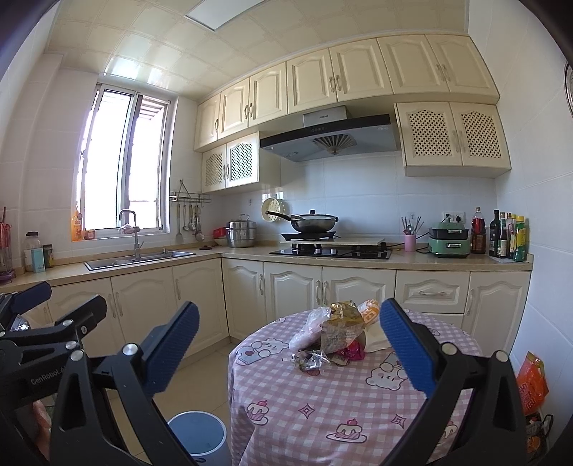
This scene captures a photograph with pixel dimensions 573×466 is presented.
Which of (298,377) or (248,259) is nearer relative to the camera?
(298,377)

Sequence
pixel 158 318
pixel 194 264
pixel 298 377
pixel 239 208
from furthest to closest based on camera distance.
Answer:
1. pixel 239 208
2. pixel 194 264
3. pixel 158 318
4. pixel 298 377

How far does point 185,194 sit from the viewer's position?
1919 mm

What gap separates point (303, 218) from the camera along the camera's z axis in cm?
145.4

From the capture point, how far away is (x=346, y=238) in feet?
5.174

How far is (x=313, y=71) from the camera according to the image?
125.1 cm

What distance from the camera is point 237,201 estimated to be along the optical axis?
2.233 meters

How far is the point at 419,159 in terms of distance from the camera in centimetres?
109.0

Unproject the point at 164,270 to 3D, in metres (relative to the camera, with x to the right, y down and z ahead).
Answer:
(-0.763, 0.187, 1.188)

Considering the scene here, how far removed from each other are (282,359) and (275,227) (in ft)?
5.413

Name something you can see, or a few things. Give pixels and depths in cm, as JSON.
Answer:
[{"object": "round table", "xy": [351, 412], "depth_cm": 24.8}, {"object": "small foil scrap", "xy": [310, 360], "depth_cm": 38.1}]

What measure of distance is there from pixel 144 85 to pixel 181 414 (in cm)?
246.9

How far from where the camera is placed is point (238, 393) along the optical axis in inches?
12.25

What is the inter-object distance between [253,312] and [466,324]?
1.355m

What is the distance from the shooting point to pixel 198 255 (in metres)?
1.455

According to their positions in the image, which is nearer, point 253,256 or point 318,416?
point 318,416

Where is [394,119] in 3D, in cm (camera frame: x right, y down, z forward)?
(73.5, -83.8, 124.4)

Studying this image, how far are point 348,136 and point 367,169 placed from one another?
409 millimetres
